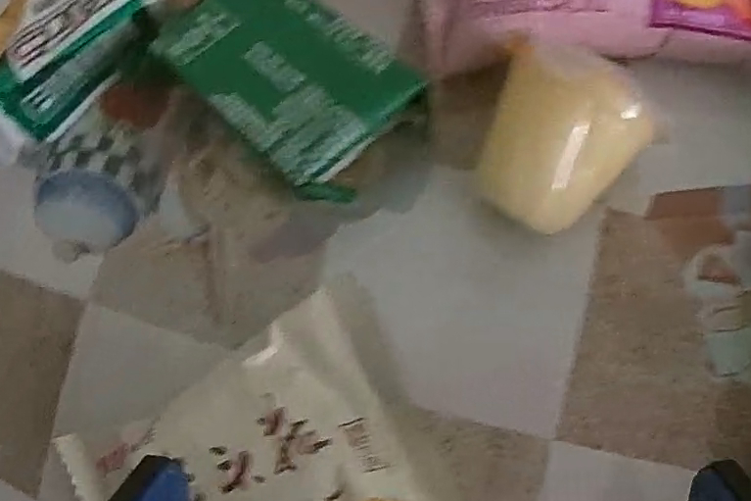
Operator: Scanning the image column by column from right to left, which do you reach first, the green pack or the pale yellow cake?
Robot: The pale yellow cake.
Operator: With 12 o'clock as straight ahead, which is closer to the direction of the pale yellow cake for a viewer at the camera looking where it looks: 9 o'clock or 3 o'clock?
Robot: 3 o'clock.
